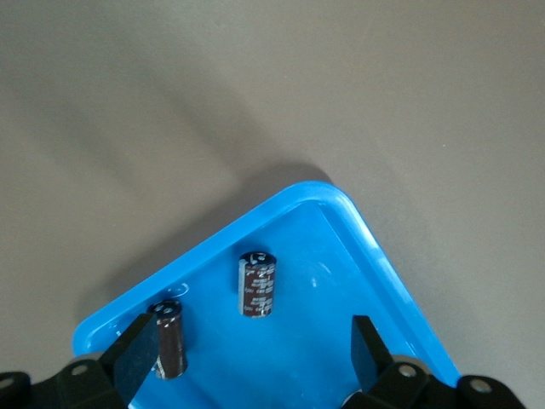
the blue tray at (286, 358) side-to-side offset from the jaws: Right: 0.8 in.
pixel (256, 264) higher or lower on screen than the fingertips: Higher.
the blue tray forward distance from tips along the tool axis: 5.4 in.
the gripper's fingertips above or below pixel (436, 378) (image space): Above.
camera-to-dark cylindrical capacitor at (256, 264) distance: 10.0 in.
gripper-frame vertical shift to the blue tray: Down: 3.6 in.
